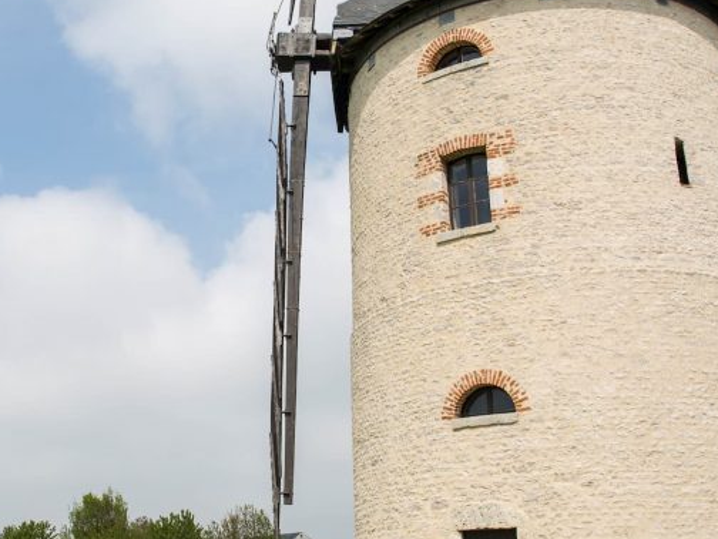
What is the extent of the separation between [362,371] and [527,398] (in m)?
3.38

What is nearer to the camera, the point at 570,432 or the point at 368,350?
the point at 570,432

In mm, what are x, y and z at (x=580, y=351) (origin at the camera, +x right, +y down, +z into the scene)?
(3242, 1209, 14186)

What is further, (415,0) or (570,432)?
(415,0)

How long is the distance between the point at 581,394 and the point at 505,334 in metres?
1.41

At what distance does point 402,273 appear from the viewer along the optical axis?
15835mm

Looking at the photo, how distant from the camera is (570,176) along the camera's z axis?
49.0 feet

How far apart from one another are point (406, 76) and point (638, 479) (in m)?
7.71

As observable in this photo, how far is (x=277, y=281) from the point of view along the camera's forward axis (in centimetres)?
1982

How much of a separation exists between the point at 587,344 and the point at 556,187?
2.51 m

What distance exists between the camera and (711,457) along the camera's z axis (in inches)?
553

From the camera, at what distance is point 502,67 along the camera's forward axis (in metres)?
15.6

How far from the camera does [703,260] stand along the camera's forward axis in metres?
15.0

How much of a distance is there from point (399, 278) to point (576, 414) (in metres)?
3.69

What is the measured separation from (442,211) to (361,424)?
13.0 ft

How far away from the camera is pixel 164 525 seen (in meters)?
56.8

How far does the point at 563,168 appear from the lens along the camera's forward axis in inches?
590

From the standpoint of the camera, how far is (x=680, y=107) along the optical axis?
15.8 metres

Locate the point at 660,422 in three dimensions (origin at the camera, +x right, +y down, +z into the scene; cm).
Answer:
(430, 221, 1396)

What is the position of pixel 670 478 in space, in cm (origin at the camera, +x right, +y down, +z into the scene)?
(437, 296, 1374)
